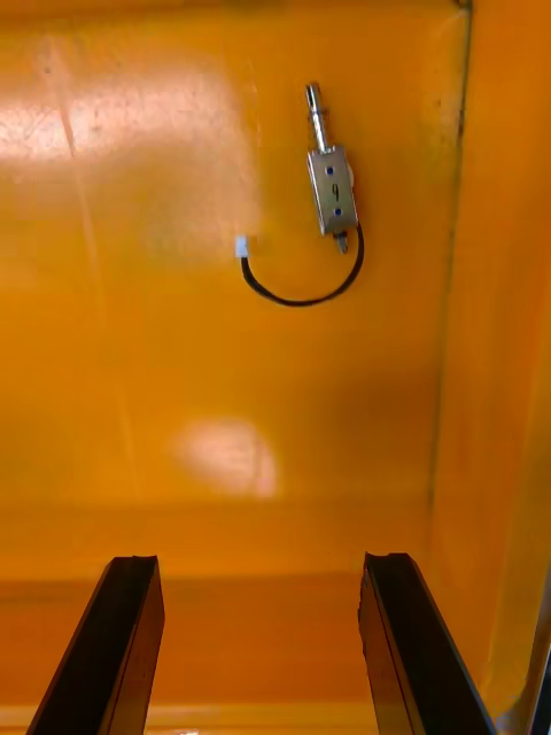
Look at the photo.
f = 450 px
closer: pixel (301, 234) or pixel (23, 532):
Pixel (301, 234)
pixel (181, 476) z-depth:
9.1 inches
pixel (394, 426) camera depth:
8.5 inches
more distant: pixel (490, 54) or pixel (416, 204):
Pixel (416, 204)
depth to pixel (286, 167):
7.0 inches
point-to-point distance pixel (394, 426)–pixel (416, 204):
4.0 inches
